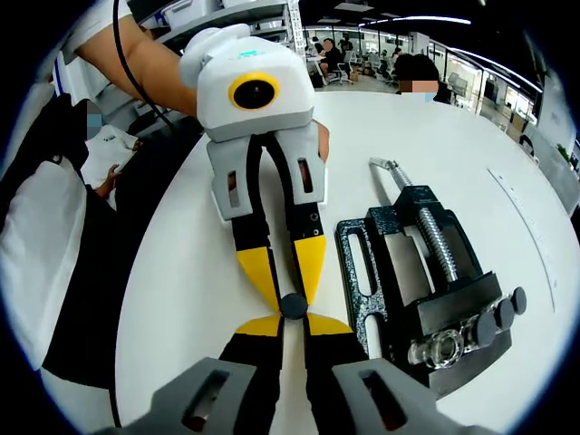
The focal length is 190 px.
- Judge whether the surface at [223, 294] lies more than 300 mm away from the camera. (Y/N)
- N.
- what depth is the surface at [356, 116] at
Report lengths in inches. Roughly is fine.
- Approx. 13 in.
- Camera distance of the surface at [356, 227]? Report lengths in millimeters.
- Approx. 160 mm.
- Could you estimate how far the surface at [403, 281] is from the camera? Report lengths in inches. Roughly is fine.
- Approx. 4 in.
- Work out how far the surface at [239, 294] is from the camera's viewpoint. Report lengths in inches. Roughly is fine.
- Approx. 6 in.
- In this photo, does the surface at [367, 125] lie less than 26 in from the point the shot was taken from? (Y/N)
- Y.
